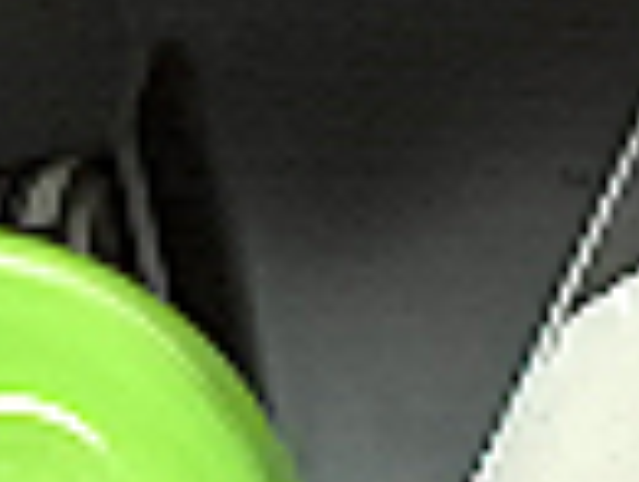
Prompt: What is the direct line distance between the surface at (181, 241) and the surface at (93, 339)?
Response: 24.8 cm.

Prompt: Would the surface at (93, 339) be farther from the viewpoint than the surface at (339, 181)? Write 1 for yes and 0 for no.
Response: 0

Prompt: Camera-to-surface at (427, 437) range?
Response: 39.1 cm.

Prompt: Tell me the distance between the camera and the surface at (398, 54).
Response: 40.1 cm.

